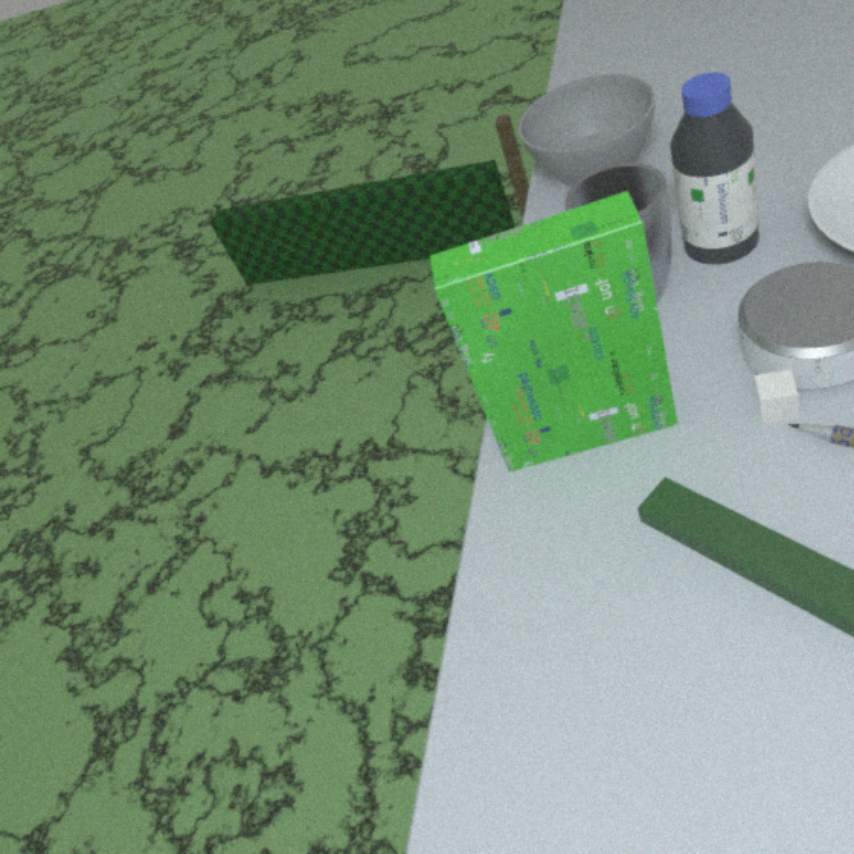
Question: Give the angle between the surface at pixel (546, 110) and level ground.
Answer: 75 deg

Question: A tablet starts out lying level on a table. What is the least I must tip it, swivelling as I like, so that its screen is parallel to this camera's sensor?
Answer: 46 deg

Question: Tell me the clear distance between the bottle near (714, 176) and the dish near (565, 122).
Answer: 8.1 cm

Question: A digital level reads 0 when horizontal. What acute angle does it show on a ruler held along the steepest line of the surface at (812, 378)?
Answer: 90 deg

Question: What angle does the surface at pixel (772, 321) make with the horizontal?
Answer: 0 deg

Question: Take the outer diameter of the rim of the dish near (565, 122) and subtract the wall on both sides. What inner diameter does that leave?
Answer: 10.9 cm

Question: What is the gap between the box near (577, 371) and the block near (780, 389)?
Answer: 4.8 cm

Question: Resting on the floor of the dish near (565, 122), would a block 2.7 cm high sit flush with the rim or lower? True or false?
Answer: true

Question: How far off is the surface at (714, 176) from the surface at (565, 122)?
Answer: 23.8 cm

